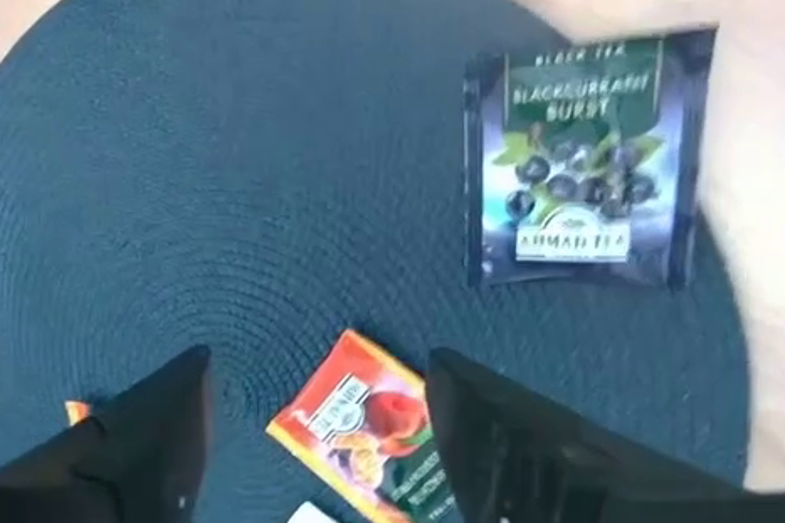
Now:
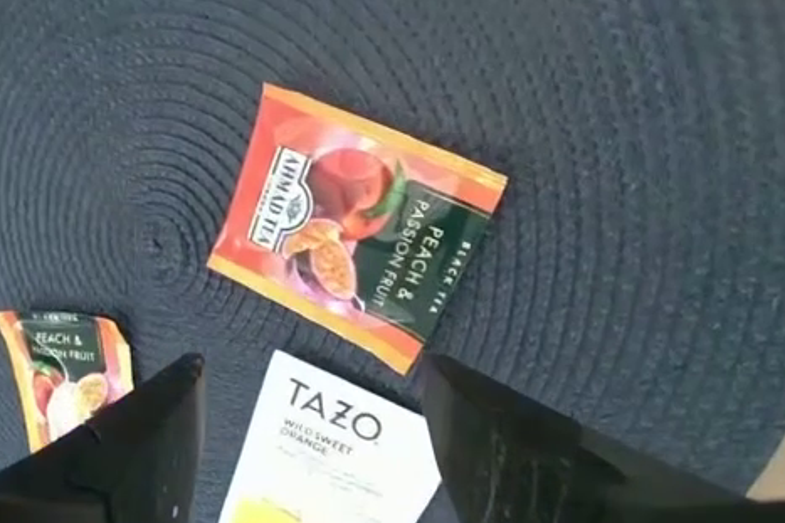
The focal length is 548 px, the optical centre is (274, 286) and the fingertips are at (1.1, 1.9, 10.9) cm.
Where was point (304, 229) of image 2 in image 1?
[351, 435]
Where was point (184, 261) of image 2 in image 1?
[245, 414]
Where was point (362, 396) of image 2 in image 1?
out of view
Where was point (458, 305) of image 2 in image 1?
[451, 520]
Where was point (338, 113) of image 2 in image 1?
[400, 365]
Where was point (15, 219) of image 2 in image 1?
[103, 331]
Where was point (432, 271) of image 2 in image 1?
[438, 493]
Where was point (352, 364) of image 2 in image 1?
out of view
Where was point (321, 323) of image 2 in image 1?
[346, 497]
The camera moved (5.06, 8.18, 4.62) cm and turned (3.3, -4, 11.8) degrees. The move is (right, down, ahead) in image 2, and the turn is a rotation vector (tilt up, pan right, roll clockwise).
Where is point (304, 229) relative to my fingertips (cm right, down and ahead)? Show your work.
Match in image 1: (351, 435)
Lens distortion: small
Corrected for the turn = (351, 435) rotated by (-3.3, 4, -11.8) degrees = (425, 448)
Shift in y = 448 - 229 = 219 px
Pixels from centre = 448 - 286 = 162 px
Depth = (focal length * move down - pixels from centre * move ahead) / shift = (548 * 8.18 - 162 * 4.62) / 219 = (4482.64 - 748.44) / 219 = 3734.2 / 219 = 17.1 cm
Right of the camera = (x - centre x) * depth / focal length = (304 - 274) * 17.1 / 548 = 0.9 cm
Down from the camera = (y - centre y) * depth / focal length = (229 - 286) * 17.1 / 548 = -1.8 cm
Offset = (right, down, depth) - fingertips = (0.9, -1.8, 17.1) - (1.1, 1.9, 10.9) = (-0.2, -3.7, 6.2) cm
Between the fingers? no
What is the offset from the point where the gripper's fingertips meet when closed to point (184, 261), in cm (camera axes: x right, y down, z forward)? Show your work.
Match in image 1: (245, 414)
Lens distortion: small
Corrected for the turn = (245, 414) rotated by (-3.3, 4, -11.8) degrees = (313, 447)
Shift in y = 447 - 261 = 186 px
Pixels from centre = 447 - 286 = 161 px
Depth = (focal length * move down - pixels from centre * move ahead) / shift = (548 * 8.18 - 161 * 4.62) / 186 = (4482.64 - 743.82) / 186 = 3738.82 / 186 = 20.1 cm
Right of the camera = (x - centre x) * depth / focal length = (184 - 274) * 20.1 / 548 = -3.3 cm
Down from the camera = (y - centre y) * depth / focal length = (261 - 286) * 20.1 / 548 = -0.9 cm
Offset = (right, down, depth) - fingertips = (-3.3, -0.9, 20.1) - (1.1, 1.9, 10.9) = (-4.4, -2.8, 9.2) cm
Between the fingers? no
